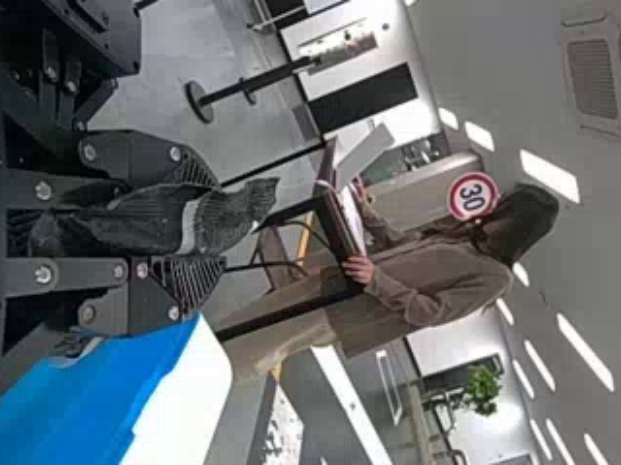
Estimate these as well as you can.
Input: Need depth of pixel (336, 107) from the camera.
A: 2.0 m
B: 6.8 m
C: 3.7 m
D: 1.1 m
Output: B
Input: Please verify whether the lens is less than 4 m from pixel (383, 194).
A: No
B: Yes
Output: A
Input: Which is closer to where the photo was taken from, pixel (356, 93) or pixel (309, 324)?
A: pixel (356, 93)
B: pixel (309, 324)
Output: B
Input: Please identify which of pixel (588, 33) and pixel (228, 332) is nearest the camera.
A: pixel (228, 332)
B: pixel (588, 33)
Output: A
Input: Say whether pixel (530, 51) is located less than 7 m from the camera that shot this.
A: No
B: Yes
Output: B
